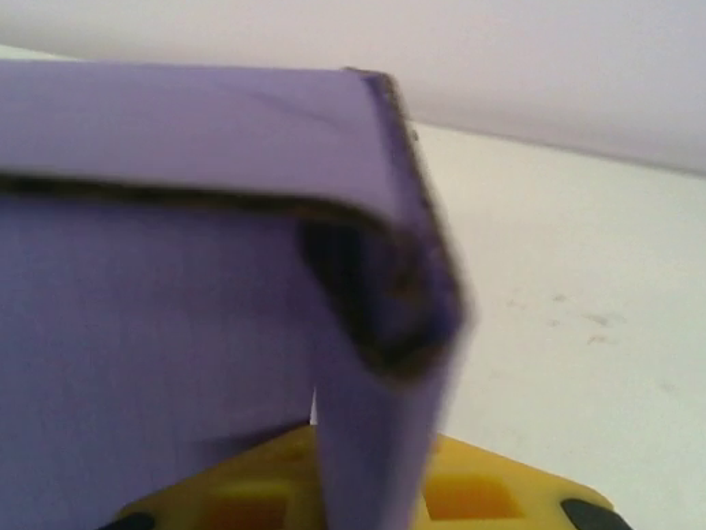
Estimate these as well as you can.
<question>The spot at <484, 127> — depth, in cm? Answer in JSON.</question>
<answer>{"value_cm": 42.0}</answer>
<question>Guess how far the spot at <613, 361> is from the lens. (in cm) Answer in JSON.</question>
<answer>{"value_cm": 32.0}</answer>
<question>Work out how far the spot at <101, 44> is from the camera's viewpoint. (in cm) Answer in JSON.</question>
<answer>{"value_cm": 38.8}</answer>
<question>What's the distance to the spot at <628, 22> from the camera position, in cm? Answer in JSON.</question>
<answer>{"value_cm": 34.2}</answer>
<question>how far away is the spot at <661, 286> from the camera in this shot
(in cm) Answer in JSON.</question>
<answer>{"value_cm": 36.8}</answer>
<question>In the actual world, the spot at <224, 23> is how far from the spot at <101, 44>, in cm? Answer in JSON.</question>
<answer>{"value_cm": 10.1}</answer>
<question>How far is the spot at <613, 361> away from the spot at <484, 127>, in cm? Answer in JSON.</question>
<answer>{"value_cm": 20.0}</answer>
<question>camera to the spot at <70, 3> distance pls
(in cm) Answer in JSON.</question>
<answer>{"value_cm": 36.4}</answer>
